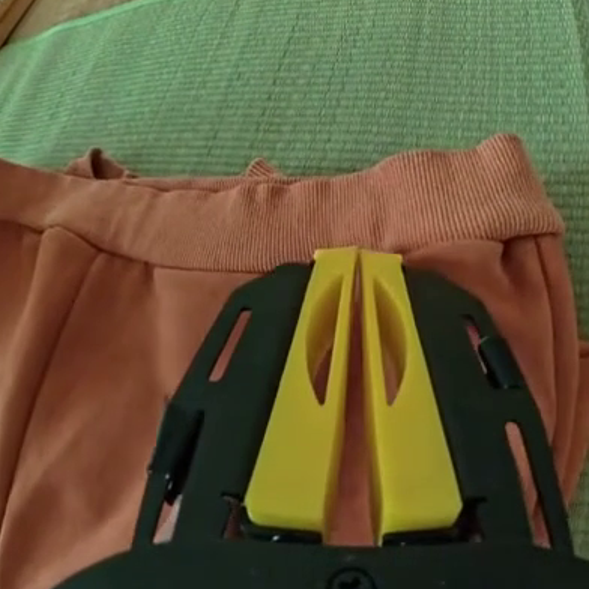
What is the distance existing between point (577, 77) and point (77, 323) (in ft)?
1.71

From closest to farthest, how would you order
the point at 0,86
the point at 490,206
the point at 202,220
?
the point at 490,206
the point at 202,220
the point at 0,86

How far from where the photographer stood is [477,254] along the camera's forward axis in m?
0.25

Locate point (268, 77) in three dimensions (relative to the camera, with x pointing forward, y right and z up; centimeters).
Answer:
(43.5, -3.5, 24.0)

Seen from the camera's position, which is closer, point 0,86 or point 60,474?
point 60,474

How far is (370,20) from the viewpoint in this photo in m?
0.41

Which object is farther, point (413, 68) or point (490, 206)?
point (413, 68)

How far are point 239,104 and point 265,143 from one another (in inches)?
2.77

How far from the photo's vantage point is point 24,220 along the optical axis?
467mm

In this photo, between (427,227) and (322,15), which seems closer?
(427,227)

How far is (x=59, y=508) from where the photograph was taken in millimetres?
304

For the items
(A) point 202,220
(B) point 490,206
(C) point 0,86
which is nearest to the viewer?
(B) point 490,206

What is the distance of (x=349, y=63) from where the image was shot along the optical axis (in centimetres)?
40.0

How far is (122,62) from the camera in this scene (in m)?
0.55

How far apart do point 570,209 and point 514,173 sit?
0.259ft

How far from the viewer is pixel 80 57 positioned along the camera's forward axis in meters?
0.61

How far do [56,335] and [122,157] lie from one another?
240 millimetres

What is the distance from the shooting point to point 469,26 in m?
0.36

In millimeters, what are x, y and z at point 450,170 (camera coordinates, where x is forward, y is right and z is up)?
(278, 109, 88)

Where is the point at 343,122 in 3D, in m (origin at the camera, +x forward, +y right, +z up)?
(0.384, 0.044, 0.165)

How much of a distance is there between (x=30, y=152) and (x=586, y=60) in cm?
75.7

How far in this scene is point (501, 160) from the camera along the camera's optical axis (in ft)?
0.86

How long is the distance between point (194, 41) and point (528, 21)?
0.42m
